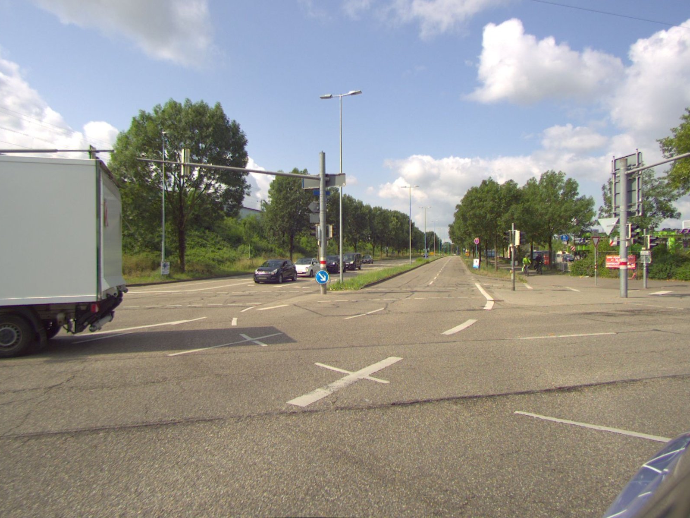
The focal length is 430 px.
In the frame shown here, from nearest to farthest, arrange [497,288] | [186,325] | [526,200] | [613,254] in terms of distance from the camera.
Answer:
[186,325], [497,288], [613,254], [526,200]

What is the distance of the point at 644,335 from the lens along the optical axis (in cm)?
967

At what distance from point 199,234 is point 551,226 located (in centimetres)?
3799

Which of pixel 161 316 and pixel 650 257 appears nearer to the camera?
pixel 161 316

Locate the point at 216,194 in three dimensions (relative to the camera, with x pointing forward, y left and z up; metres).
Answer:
(34.66, 10.69, 5.11)

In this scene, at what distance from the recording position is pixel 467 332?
32.1 feet

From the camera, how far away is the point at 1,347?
20.8ft

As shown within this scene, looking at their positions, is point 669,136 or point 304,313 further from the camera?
point 669,136

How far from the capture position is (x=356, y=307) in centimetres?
1454

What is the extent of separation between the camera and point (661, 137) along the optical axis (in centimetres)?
3617

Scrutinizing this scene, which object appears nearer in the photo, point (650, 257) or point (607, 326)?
point (607, 326)

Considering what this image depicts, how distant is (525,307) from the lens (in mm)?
15175

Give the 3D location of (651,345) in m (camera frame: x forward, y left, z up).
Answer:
(8.40, -5.64, -1.55)

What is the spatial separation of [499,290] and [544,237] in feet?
86.7

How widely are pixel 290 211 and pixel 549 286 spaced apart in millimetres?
32129

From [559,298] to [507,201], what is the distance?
83.2 feet

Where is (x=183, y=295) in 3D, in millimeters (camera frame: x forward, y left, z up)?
(18334, 7118, -1545)

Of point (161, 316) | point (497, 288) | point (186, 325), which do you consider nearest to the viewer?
point (186, 325)

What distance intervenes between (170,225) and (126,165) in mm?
6641

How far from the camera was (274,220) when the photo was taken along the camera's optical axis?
174ft

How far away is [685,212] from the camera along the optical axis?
31.7 metres

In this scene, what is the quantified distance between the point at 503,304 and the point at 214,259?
32.4m

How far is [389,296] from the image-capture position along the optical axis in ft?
60.6
